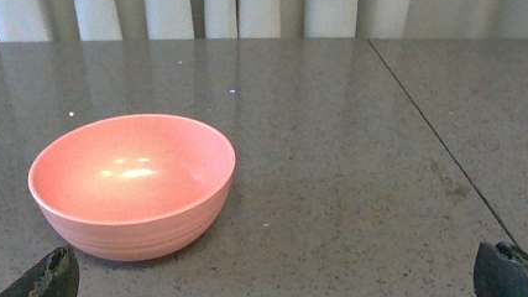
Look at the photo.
- Is the bowl near x=129, y=186 less than 10 cm from where the fingers end? Reply YES or NO.
- NO
